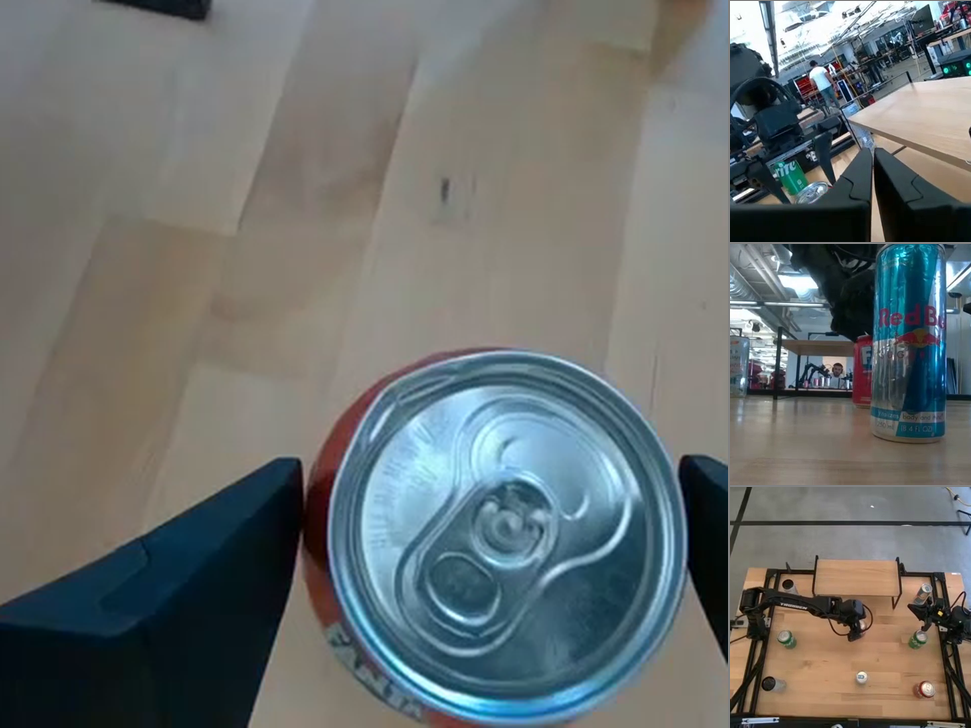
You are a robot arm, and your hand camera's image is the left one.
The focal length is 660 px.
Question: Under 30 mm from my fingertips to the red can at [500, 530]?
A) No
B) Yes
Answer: B

